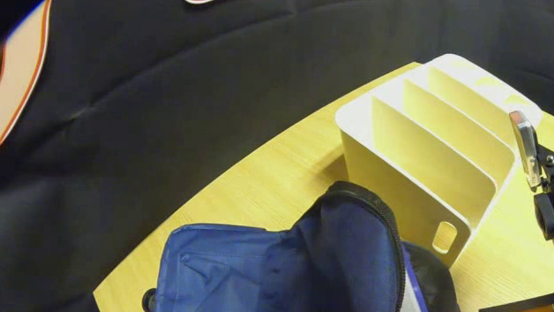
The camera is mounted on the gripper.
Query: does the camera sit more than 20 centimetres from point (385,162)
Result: Yes.
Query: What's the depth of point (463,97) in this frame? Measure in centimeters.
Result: It's 41.9 centimetres away.
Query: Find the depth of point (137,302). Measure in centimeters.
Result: Close to 42.0 centimetres.
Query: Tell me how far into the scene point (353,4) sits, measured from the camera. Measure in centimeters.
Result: That's 51.4 centimetres.
